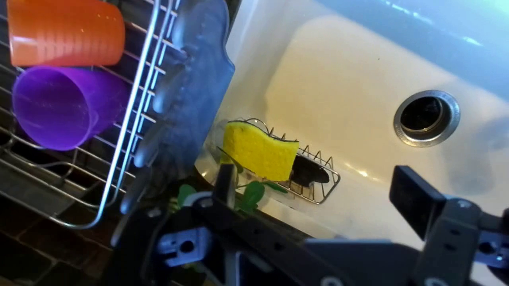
In a depth map coloured red for near and blue for far, would the orange cup @ (66, 32) be bluer than the green leaf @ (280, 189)? Return JSON. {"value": "no"}
To correct an aim that landed on the drain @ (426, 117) when the green leaf was the target, which way in the image should it move, right or left? Return JSON. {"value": "left"}
If the image is given a quarter turn counterclockwise, would the drain end up above or below the purple cup @ (69, 100)? Return JSON. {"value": "above"}
From this camera angle, which side of the orange cup @ (66, 32) should you search to find the yellow sponge: right or left? Return JSON. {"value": "right"}
Moving the orange cup @ (66, 32) and the green leaf only sideways so that one eclipses the other as seen from the camera, which gets eclipsed, the green leaf or the orange cup @ (66, 32)? Return JSON. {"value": "the green leaf"}
